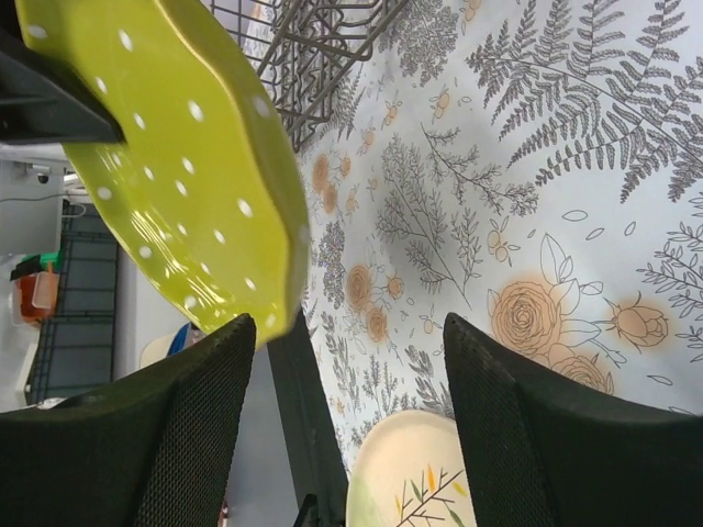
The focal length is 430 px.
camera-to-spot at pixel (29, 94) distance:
22.5cm
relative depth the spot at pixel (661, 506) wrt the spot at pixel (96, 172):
-21.2cm
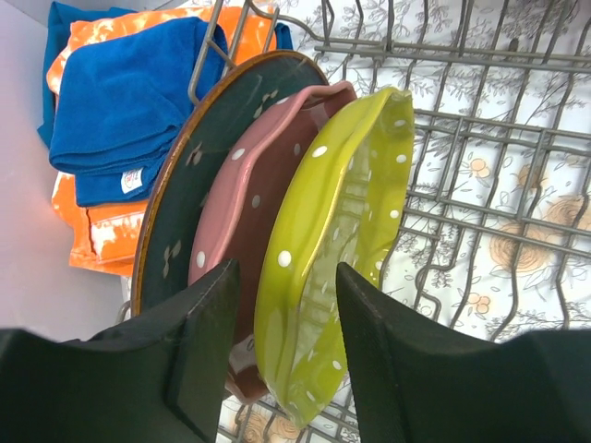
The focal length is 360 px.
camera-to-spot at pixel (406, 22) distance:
32.3cm
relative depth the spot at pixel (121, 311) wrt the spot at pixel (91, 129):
5.1cm
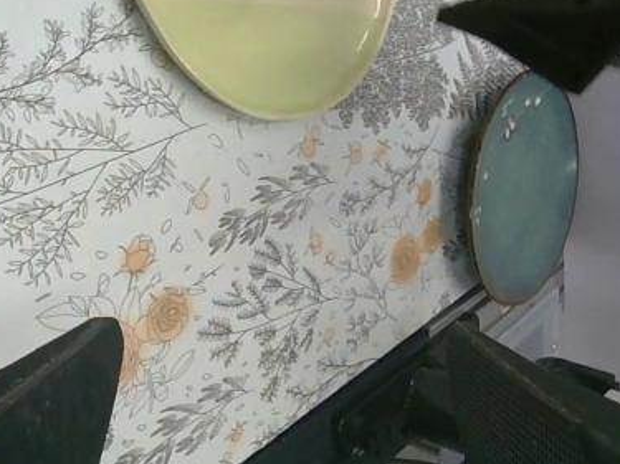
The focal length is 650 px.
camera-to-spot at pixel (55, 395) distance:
10.8cm
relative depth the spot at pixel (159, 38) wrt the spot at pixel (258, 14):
-5.4cm
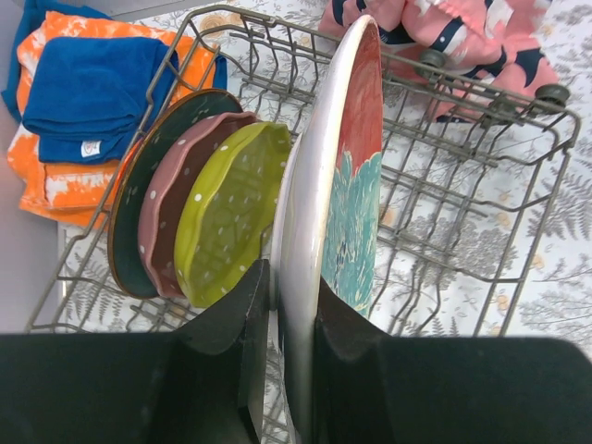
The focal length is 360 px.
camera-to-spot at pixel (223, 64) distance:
49.1cm
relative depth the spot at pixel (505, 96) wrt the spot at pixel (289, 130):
-11.4cm
